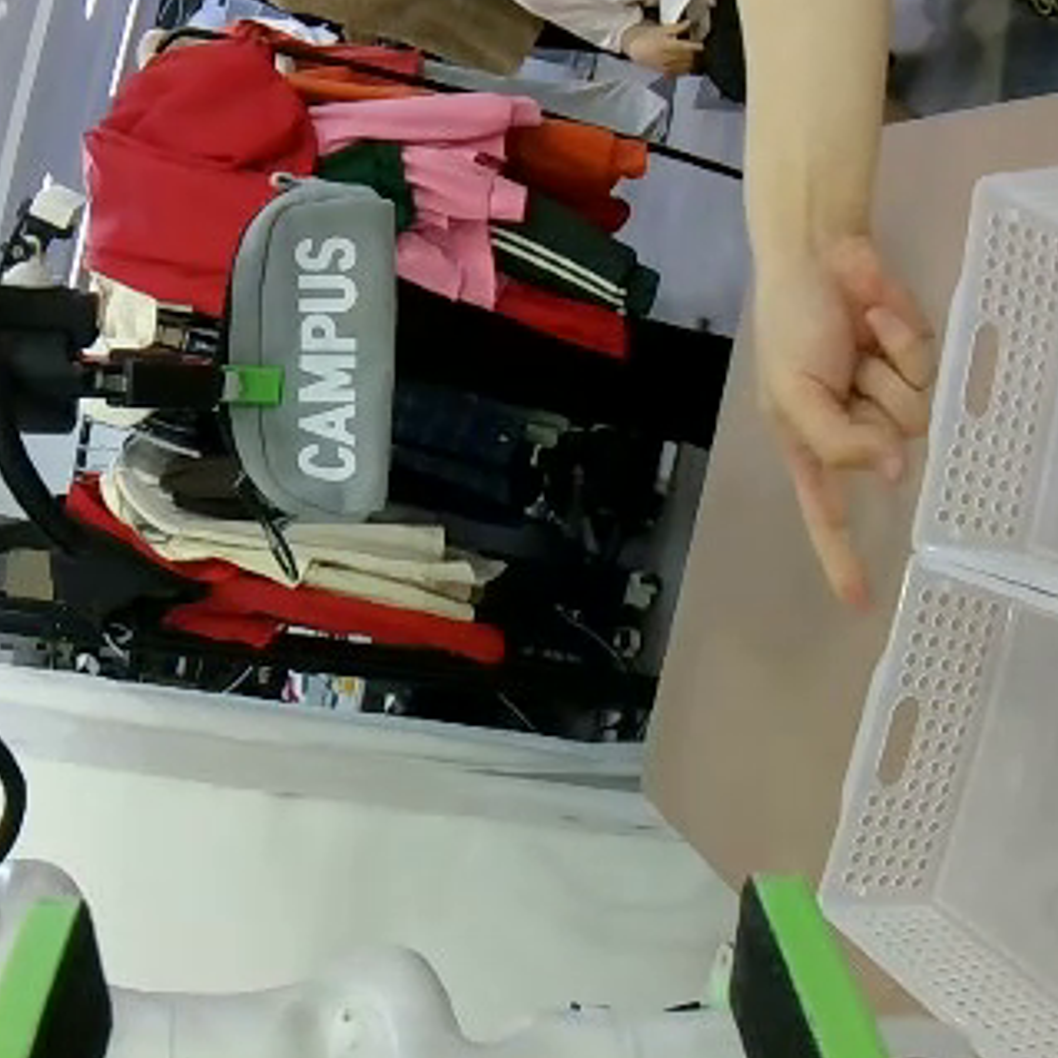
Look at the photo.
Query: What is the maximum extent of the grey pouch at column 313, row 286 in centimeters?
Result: 20.5 cm
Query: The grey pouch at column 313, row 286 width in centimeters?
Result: 9.9 cm
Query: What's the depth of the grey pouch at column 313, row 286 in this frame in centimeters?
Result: 70.6 cm
